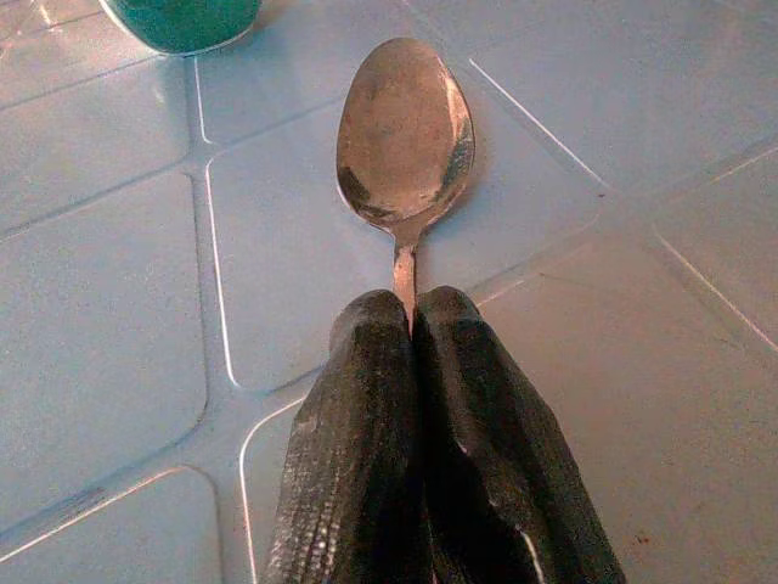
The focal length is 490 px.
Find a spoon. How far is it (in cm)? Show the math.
Pixel: (406, 135)
Opposite edges: (336, 156), (455, 201)
Span in the image = sqrt((455 - 336)^2 + (201 - 156)^2) = 127 px
True span ≈ 3.8 cm
Depth = focal length * true span / span in the image = 490 * 3.8 / 127 = 14.7 cm
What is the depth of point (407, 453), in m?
0.060
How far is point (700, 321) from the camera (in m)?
0.106
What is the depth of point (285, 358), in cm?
11.5
